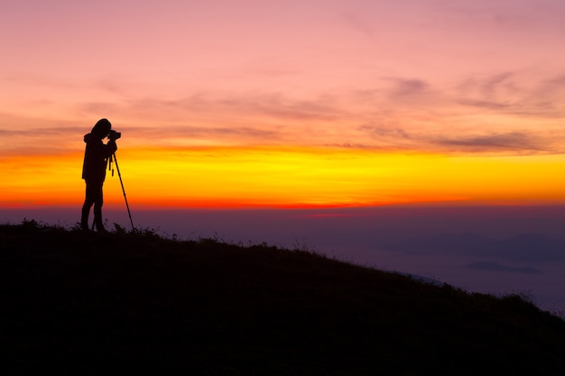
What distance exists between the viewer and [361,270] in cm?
1753

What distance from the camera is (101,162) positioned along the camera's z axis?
60.3 ft

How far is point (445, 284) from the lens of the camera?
18219 millimetres

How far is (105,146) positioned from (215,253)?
5.05 metres

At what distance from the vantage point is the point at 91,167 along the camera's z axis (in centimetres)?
1816

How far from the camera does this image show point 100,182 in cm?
1828

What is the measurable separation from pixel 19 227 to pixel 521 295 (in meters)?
15.4

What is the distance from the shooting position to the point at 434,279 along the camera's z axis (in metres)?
20.8

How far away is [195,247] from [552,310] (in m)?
11.2

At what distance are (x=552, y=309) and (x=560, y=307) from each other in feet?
3.67

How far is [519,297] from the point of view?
726 inches

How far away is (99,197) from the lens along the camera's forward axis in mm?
18234

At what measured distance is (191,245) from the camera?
17.5m

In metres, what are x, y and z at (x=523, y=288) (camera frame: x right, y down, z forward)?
(7.76, 3.26, 19.30)

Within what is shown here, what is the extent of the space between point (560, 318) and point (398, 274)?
4.90 meters

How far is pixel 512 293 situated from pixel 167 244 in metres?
10.9

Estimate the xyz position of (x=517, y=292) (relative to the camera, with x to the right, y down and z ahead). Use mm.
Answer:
(7552, 3363, 19203)

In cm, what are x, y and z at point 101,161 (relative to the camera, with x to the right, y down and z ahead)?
(-557, -81, 1839)
